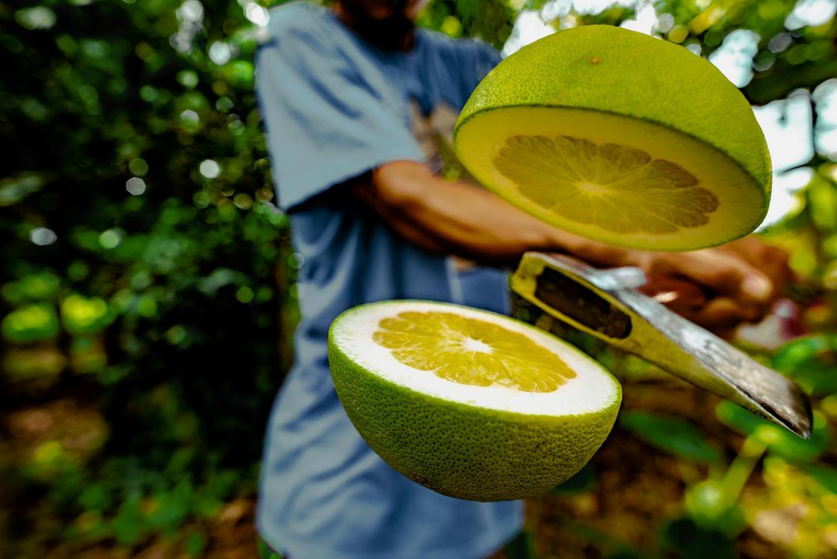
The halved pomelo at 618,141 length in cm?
15.5 centimetres
